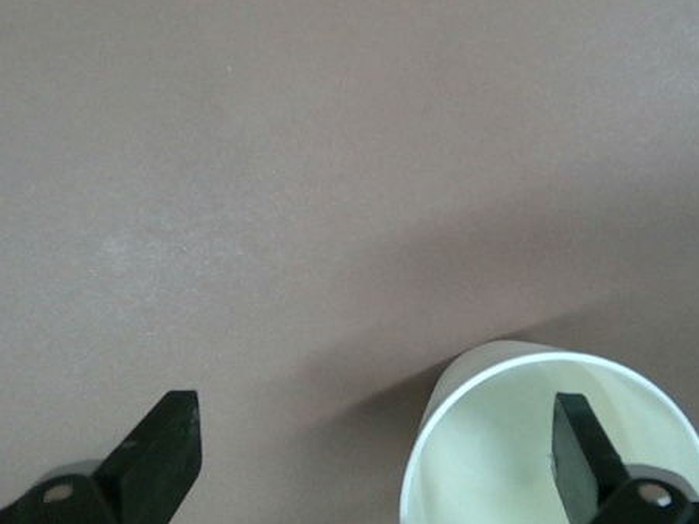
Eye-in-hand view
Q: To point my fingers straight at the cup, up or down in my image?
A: Down.
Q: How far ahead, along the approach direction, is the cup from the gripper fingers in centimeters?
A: About 4.8 centimetres.
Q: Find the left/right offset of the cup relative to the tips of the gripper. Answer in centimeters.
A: Right 3.4 centimetres.
